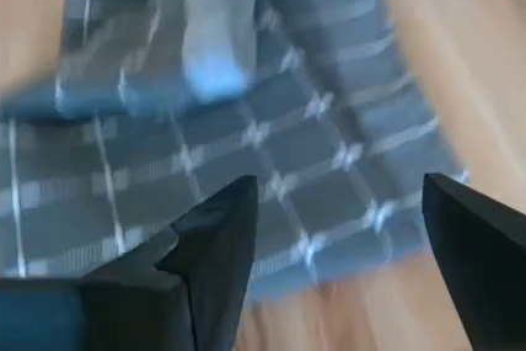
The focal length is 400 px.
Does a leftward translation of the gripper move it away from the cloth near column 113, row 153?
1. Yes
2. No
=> 2
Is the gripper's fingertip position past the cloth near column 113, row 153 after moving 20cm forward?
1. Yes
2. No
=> 1
